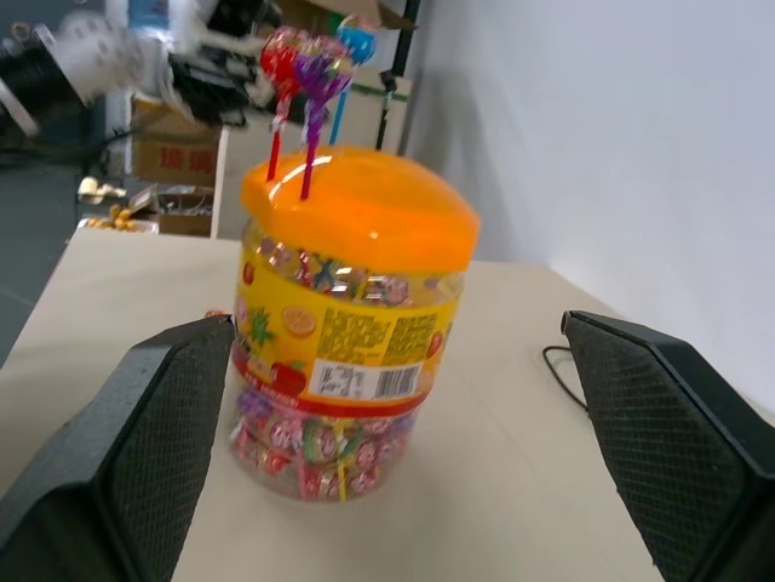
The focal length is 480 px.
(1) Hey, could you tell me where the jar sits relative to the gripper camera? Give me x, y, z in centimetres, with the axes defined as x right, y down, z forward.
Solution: -1.5, -0.6, 24.4
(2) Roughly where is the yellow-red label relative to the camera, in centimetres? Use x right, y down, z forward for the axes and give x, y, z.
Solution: -2.8, 3.6, 25.7
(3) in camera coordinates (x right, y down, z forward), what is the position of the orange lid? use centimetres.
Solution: -0.2, -3.9, 24.1
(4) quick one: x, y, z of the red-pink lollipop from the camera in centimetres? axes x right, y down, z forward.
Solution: -4.7, -11.3, 22.1
